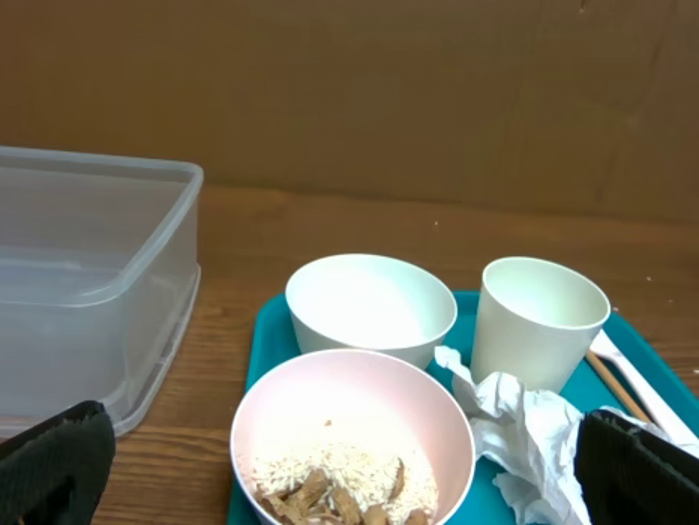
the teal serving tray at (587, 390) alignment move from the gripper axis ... 17.1 cm right, 16.5 cm down.
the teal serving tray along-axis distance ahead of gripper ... 19.7 cm.
